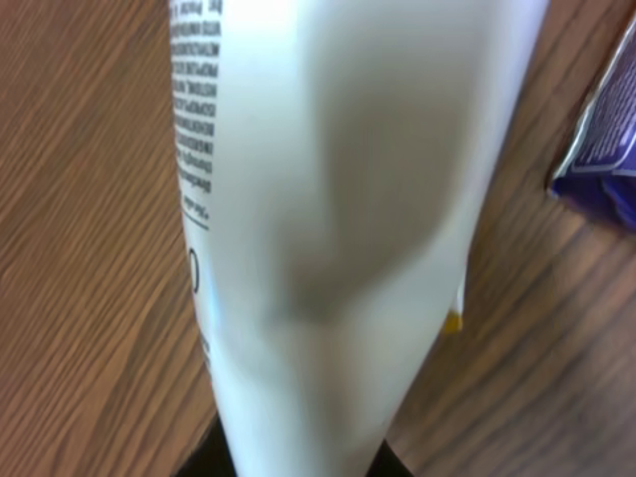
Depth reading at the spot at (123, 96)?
~0.210 metres
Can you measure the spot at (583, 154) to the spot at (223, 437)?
~0.150 metres
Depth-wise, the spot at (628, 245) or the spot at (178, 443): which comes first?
the spot at (628, 245)
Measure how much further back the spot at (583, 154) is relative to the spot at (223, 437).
~0.088 metres
